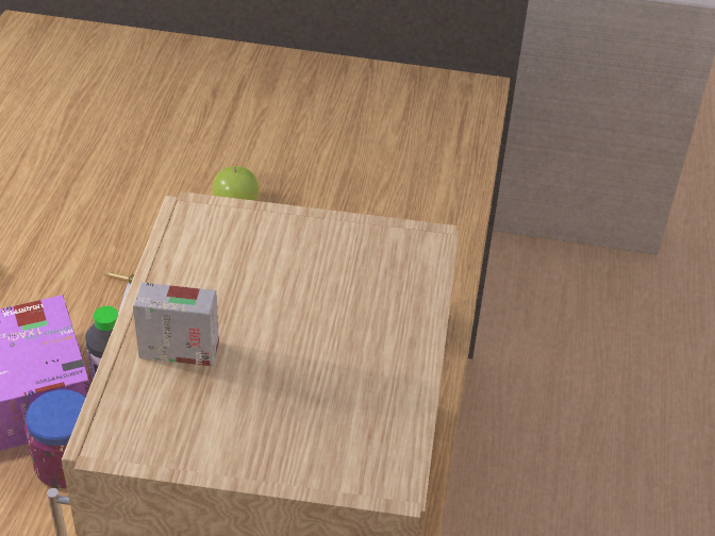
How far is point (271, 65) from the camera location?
2126mm

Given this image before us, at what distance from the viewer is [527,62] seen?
2.585 m

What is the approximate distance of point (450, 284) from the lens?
1.305 meters

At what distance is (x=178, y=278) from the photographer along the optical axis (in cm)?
129.5

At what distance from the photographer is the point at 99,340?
4.971 ft

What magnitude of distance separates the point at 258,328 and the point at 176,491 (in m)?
0.204

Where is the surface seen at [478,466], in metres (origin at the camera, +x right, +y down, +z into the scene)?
(0.235, 0.386, 2.412)

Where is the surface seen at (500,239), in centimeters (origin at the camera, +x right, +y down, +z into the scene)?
(33.4, -6.6, 289.5)

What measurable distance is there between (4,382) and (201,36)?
2.968 ft

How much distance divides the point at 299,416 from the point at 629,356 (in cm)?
160.5

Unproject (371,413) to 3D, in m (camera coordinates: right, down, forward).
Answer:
(0.014, 0.137, 1.173)

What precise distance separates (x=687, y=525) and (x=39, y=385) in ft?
4.466

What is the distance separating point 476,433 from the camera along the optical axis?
2472 mm

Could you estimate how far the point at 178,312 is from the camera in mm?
1159

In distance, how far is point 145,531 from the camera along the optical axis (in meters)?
1.163

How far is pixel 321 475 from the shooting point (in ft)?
3.665

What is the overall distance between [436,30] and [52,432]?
1019mm
